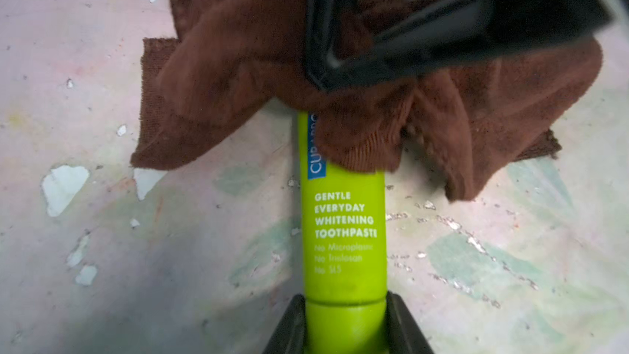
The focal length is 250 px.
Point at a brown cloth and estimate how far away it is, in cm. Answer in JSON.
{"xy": [480, 111], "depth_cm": 10.2}
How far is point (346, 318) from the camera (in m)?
0.08
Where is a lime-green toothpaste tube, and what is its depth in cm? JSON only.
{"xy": [342, 195], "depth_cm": 8.6}
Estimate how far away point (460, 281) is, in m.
0.10
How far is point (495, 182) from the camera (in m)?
0.11
